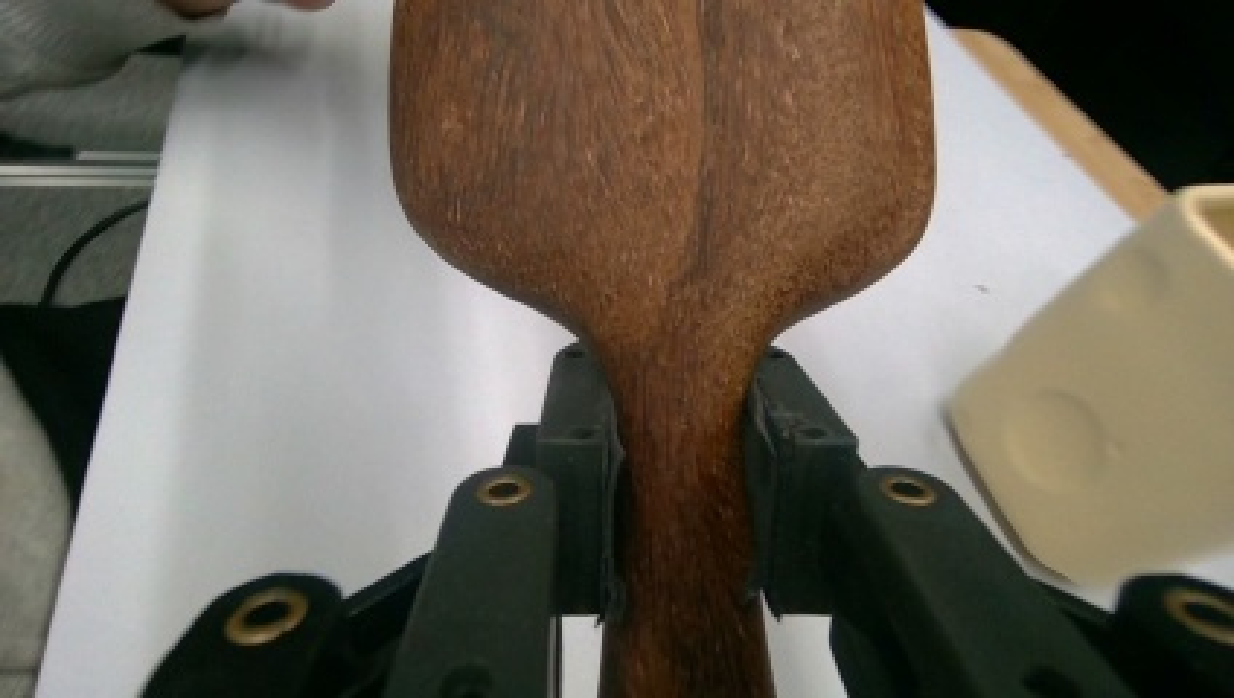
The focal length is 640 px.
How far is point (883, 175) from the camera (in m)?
0.086
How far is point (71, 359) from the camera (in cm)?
26.6
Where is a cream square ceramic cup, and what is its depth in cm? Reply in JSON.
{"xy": [1095, 414], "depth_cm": 18.5}
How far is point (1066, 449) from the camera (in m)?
0.194
